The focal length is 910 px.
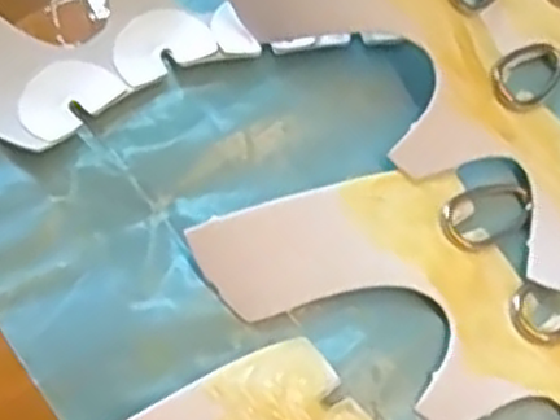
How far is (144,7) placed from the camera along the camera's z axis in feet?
1.085

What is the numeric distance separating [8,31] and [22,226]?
0.074 m

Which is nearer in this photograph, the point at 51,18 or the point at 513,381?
the point at 513,381

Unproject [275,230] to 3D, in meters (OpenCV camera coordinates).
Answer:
(-0.002, 0.007, 0.300)

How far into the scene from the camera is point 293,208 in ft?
0.993

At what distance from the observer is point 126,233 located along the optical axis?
0.307m

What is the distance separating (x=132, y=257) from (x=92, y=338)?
0.102ft

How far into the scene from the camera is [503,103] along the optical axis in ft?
1.046

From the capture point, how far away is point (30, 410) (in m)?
0.289

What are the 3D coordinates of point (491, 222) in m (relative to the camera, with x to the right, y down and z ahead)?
(0.071, 0.004, 0.314)

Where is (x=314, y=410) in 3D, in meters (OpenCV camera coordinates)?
(0.011, 0.063, 0.286)

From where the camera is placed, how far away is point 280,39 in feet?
1.051

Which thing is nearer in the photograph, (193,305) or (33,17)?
(193,305)

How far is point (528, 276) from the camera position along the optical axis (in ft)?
1.006

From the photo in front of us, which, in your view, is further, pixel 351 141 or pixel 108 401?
pixel 351 141

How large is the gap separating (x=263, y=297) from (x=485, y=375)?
0.246 ft

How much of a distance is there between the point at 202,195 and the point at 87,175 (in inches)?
1.61

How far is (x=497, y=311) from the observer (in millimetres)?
303

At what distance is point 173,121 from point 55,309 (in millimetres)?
78

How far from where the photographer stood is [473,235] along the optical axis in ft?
1.022

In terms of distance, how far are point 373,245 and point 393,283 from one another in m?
0.014
